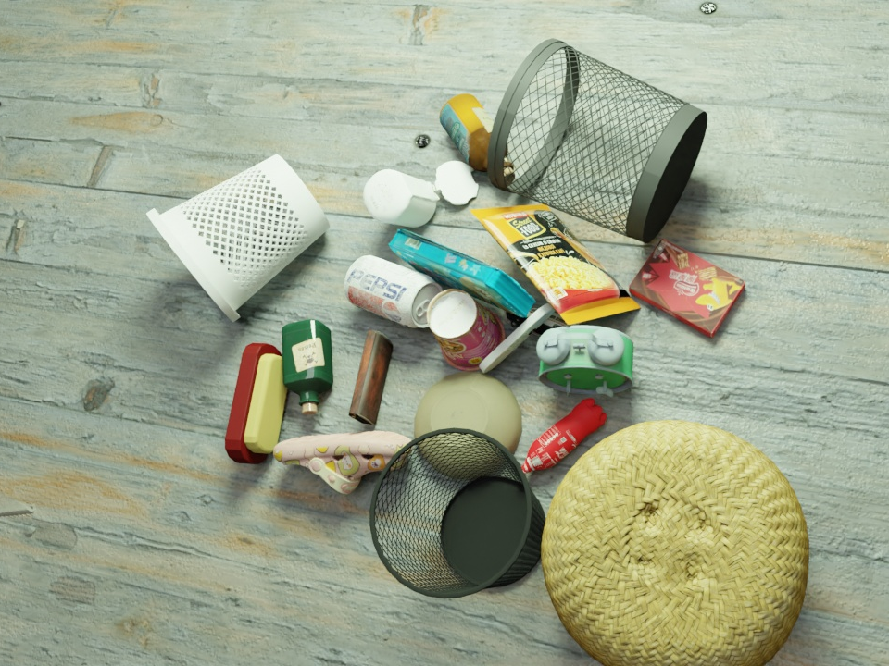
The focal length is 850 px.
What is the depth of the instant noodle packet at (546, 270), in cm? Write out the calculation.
Edge pixels: (472, 210), (638, 308)
Physical size ≈ 26.5 cm
Size in the image = √((638 - 472)² + (308 - 210)²) = 193 px
Depth = focal length × physical size / size in the image = 850 × 26.5 / 193 = 116.7 cm
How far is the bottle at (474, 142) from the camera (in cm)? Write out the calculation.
Edge pixels: (454, 95), (509, 181)
Physical size ≈ 15.4 cm
Size in the image = √((509 - 454)² + (181 - 95)²) = 102 px
Depth = focal length × physical size / size in the image = 850 × 15.4 / 102 = 128.3 cm
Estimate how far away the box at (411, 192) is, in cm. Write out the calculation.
Edge pixels: (363, 202), (478, 186)
Physical size ≈ 17.1 cm
Size in the image = √((478 - 363)² + (202 - 186)²) = 116 px
Depth = focal length × physical size / size in the image = 850 × 17.1 / 116 = 125.3 cm
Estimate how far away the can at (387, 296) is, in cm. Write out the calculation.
Edge pixels: (345, 273), (428, 304)
Physical size ≈ 12.6 cm
Size in the image = √((428 - 345)² + (304 - 273)²) = 89 px
Depth = focal length × physical size / size in the image = 850 × 12.6 / 89 = 120.3 cm
